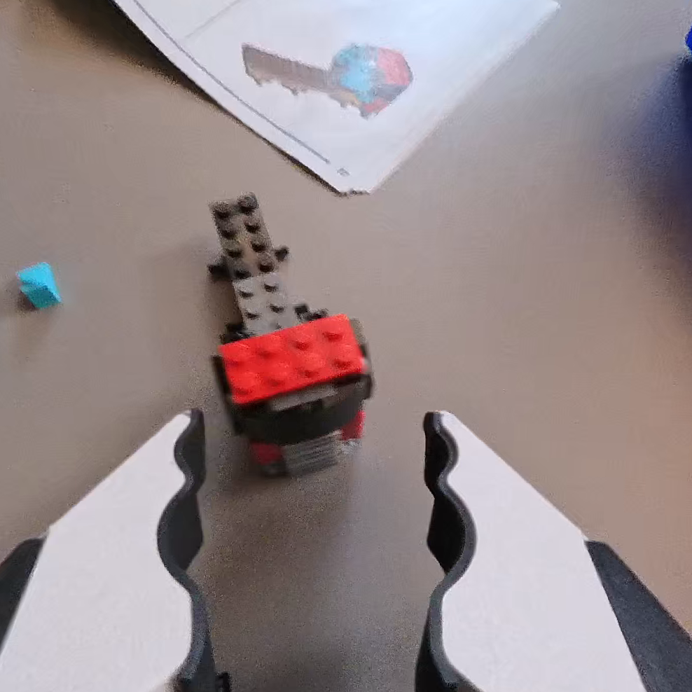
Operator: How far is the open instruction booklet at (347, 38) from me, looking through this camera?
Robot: 26.4 centimeters.
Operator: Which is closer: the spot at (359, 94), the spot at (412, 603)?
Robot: The spot at (412, 603).
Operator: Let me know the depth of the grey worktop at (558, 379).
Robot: 18.8 centimeters.
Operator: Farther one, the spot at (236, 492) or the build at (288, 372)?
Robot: The spot at (236, 492).
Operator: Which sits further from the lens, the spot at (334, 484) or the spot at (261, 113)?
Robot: The spot at (261, 113).
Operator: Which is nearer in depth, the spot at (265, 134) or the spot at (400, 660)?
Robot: The spot at (400, 660).
